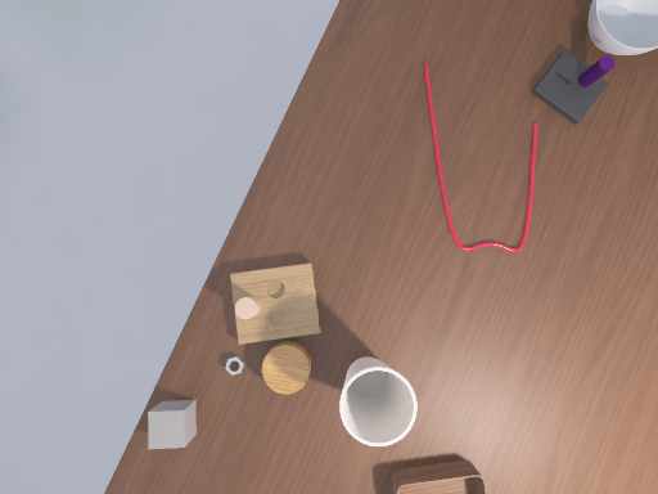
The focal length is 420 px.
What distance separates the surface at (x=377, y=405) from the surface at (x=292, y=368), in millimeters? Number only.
105
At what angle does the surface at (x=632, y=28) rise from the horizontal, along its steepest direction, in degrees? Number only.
2
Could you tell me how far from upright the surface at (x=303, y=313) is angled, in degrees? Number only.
90
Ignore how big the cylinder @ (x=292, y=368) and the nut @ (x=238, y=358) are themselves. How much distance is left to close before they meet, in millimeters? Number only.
24
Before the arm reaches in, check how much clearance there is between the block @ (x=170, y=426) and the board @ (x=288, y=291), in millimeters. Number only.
87
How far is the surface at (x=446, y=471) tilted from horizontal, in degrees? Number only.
90
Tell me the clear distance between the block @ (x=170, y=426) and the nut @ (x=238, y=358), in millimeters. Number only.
54
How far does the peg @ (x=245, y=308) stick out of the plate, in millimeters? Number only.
26
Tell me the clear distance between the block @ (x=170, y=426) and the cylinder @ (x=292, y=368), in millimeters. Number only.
90
